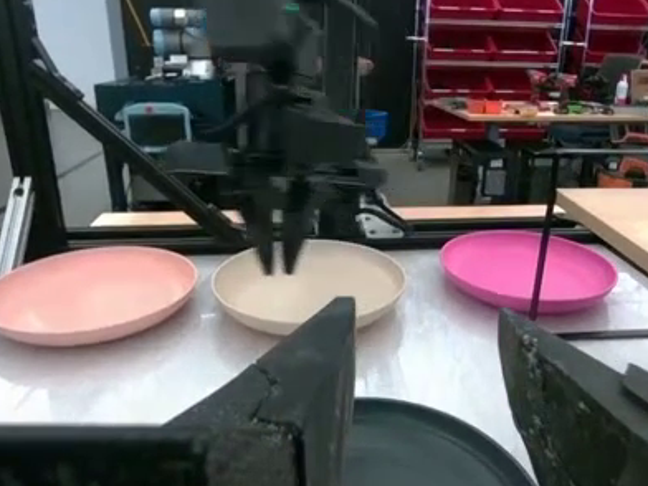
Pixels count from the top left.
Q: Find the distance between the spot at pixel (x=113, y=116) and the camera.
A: 234.9 centimetres
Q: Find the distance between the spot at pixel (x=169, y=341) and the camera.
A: 48.1 centimetres
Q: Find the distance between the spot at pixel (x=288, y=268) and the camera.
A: 45.8 centimetres
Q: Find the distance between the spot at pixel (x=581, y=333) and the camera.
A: 47.2 centimetres
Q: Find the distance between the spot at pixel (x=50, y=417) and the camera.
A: 39.5 centimetres
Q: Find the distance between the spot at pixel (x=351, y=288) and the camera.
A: 56.3 centimetres
